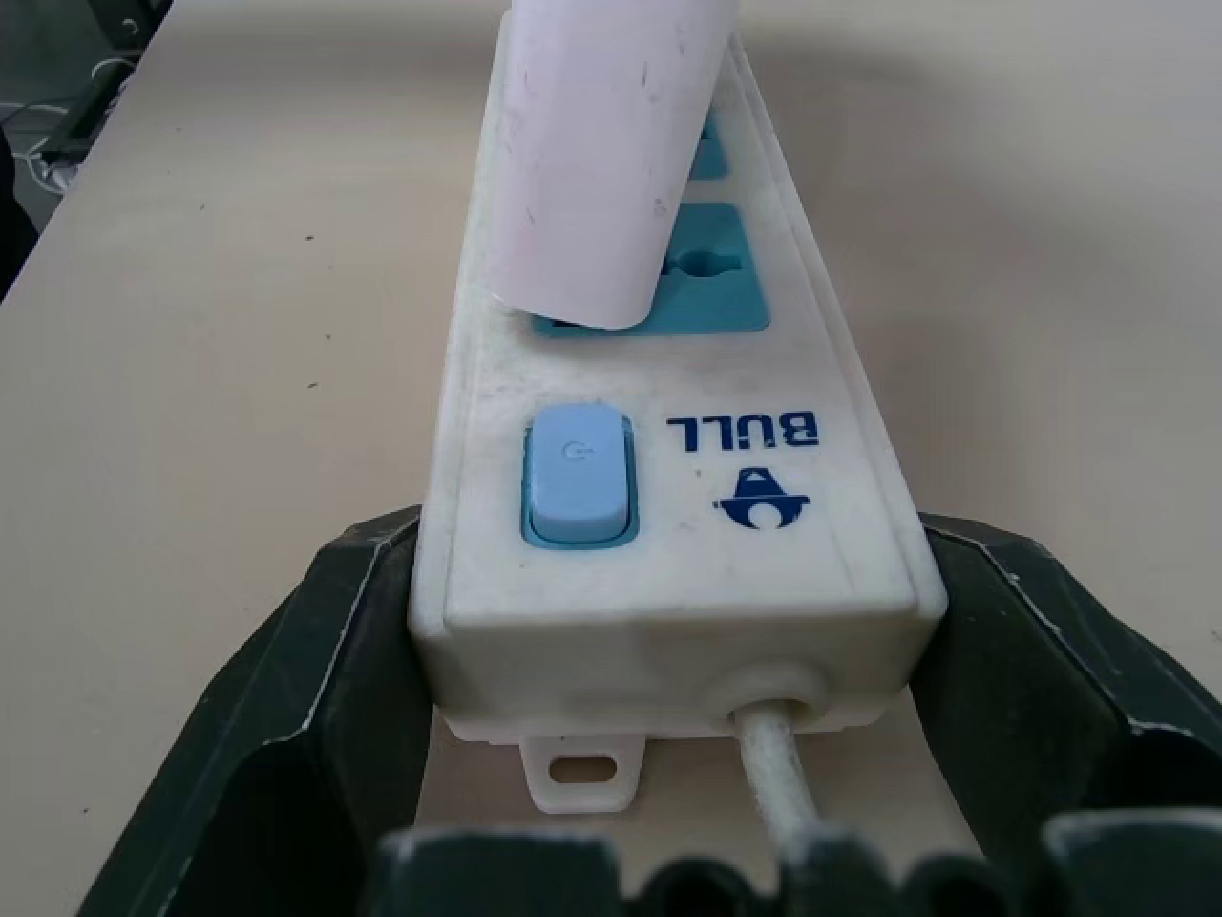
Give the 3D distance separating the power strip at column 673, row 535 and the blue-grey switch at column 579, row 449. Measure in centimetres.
1.4 centimetres
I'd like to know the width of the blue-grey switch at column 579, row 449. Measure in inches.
0.4 inches
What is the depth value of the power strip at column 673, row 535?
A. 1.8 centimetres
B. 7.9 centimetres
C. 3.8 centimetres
B.
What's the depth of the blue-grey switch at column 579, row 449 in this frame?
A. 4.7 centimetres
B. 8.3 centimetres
B.
